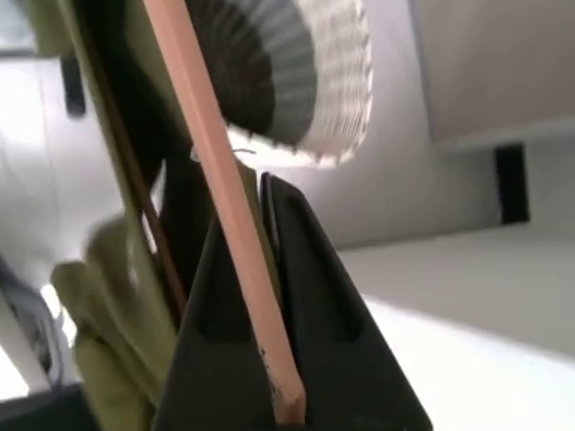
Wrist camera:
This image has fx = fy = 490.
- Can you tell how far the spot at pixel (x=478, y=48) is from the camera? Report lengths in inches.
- The depth is 47 inches.
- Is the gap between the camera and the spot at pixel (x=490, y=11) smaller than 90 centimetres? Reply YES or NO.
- NO
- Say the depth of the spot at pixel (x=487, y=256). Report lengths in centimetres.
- 107 centimetres from the camera.
